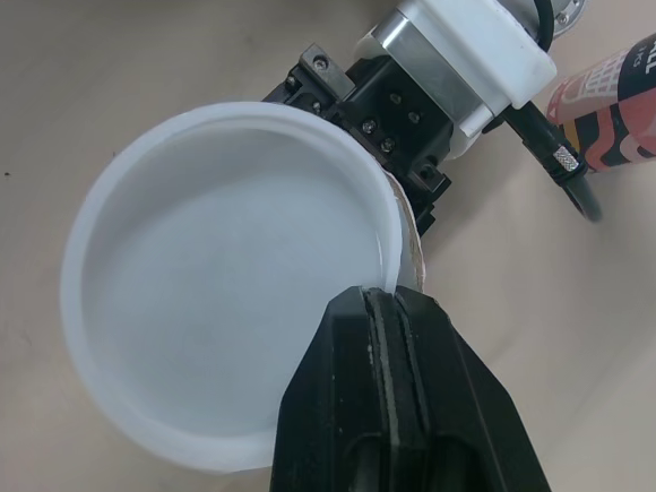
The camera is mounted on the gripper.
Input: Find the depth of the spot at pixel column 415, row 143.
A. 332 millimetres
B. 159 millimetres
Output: B.
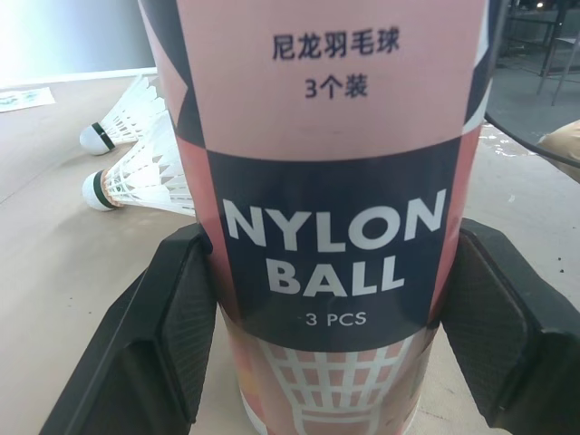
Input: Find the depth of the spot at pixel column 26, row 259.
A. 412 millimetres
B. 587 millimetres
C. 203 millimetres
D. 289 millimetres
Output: C.
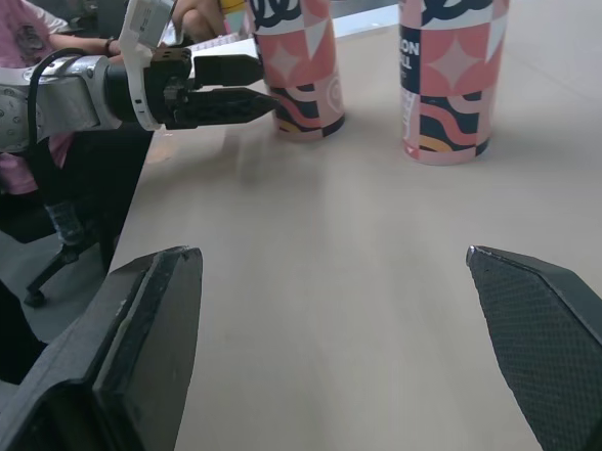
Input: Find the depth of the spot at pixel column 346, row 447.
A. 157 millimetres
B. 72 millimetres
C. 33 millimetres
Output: A.
